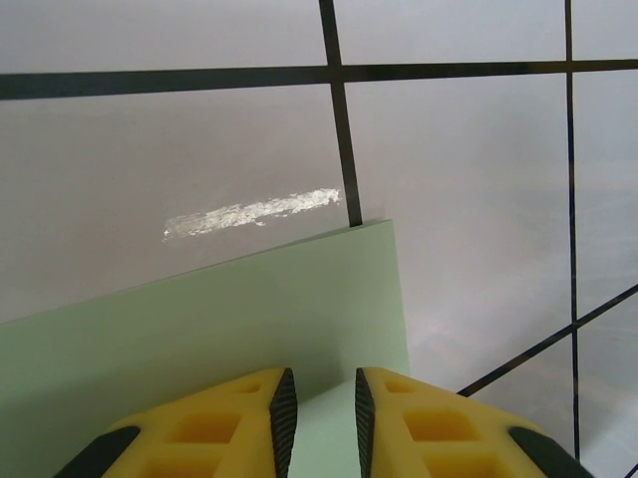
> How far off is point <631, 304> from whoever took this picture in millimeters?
183
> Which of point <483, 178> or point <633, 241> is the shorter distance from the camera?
point <483, 178>
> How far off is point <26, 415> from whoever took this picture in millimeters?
70
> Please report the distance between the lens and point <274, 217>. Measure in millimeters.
88
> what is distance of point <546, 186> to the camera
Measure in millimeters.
139
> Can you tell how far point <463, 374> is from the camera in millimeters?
127
